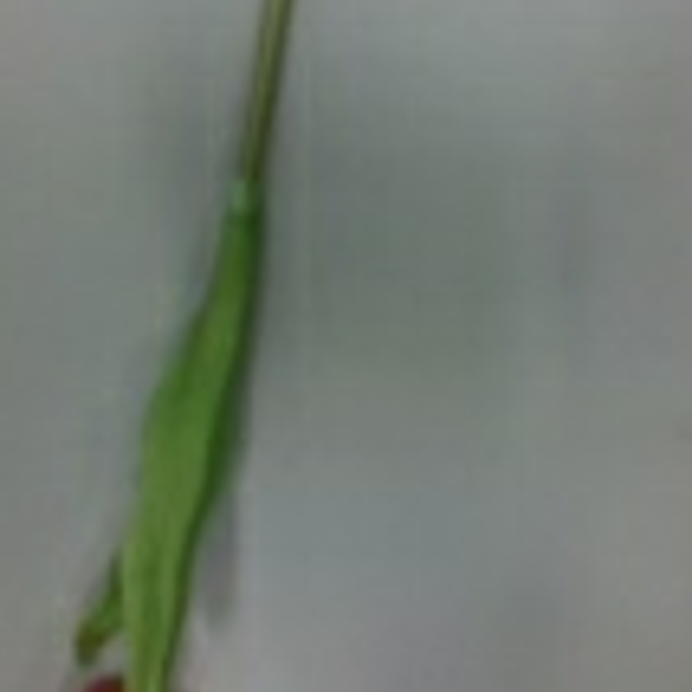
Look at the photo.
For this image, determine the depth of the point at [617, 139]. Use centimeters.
roughly 20.8 centimeters
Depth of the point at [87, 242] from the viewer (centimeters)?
roughly 22.0 centimeters
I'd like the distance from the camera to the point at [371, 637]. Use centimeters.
roughly 24.6 centimeters
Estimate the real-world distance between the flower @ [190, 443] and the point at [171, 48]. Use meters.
roughly 0.084 meters
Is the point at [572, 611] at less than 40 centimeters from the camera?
yep
